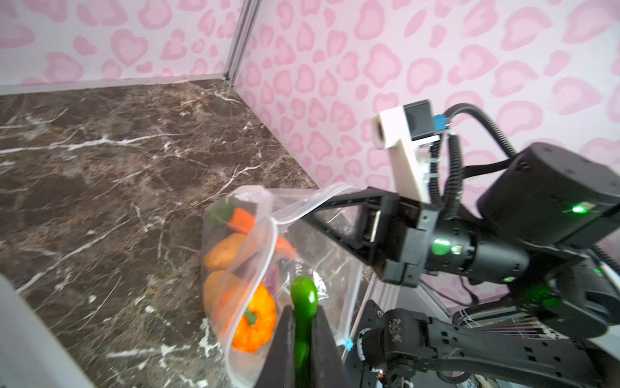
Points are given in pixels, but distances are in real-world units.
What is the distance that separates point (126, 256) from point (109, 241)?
0.105 ft

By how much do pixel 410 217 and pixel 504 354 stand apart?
0.325m

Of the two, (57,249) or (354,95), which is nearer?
(57,249)

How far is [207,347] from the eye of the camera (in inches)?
12.73

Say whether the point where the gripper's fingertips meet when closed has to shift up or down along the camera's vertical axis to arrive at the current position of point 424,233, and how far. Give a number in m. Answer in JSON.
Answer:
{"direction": "up", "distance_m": 0.022}

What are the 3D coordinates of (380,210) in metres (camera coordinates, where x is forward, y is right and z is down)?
(0.195, 0.070, 0.015)

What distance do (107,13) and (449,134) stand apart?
0.601 m

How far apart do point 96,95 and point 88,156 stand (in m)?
0.146

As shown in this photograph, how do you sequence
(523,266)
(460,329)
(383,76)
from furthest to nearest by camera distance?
(383,76), (460,329), (523,266)

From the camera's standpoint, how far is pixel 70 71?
425 millimetres

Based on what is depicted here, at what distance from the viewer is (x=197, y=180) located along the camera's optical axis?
0.455m

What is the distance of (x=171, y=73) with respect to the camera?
586 millimetres

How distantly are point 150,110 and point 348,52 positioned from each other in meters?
0.487

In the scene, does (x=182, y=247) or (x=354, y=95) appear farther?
(x=354, y=95)

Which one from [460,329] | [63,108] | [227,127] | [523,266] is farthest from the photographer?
[227,127]

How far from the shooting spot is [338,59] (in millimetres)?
568

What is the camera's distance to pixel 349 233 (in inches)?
8.50

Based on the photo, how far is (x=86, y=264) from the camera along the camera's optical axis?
0.985 feet

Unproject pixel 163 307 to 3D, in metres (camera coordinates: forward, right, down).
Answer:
(0.320, -0.204, 0.157)

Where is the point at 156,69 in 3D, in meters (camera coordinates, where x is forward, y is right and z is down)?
(0.549, -0.369, -0.292)

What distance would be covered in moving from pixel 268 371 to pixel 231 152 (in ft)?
1.744

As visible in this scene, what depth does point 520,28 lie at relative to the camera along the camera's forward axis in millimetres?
396

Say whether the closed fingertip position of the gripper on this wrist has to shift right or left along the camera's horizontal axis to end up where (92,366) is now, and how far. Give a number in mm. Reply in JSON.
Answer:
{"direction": "left", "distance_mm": 248}

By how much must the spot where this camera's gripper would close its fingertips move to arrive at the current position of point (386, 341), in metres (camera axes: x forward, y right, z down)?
(0.276, 0.145, 0.185)

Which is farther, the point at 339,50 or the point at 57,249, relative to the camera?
the point at 339,50

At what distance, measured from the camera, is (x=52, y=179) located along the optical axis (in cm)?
32.8

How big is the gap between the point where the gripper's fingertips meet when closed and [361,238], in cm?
12.6
